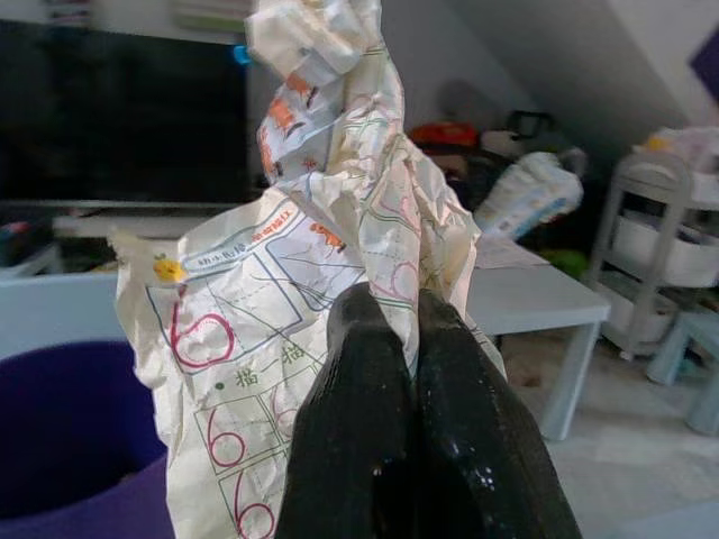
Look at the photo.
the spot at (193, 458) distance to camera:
0.111 m
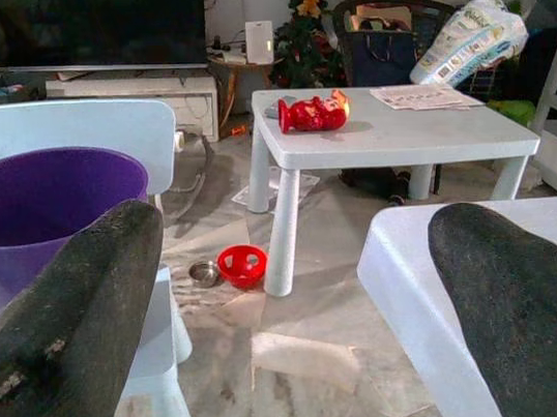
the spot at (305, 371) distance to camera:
1.001 m
